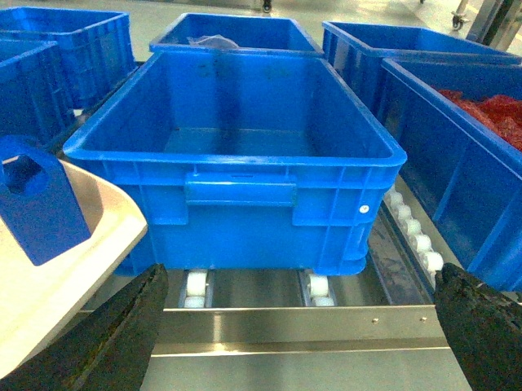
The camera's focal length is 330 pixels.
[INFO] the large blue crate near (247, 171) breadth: 29.5 centimeters
